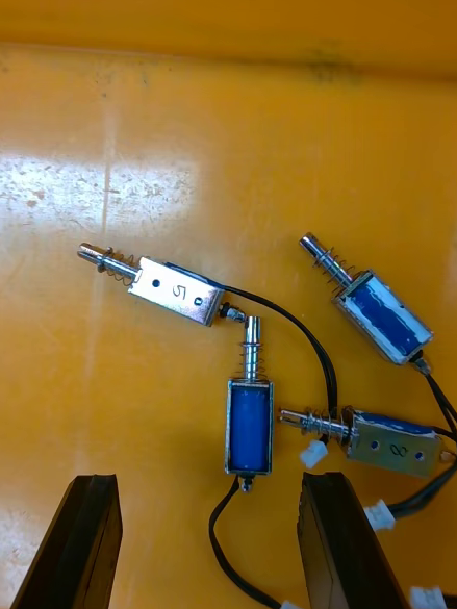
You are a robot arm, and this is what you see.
Query: What is the Euclidean distance between the surface at (x=96, y=158) and the surface at (x=80, y=318)?
Result: 59 millimeters.
Query: Which is the closer of the two, the surface at (x=9, y=556) or the surface at (x=441, y=2)?
Result: The surface at (x=441, y=2).
Query: Distance of the surface at (x=96, y=158) from the lens?
Result: 145 millimeters.
Query: How far apart, point to point, are the surface at (x=346, y=385) and the surface at (x=387, y=125)?
Result: 94 millimeters.
Query: Is the surface at (x=346, y=385) in excess of 90 millimeters from the lens? (Y/N)
Result: Y.
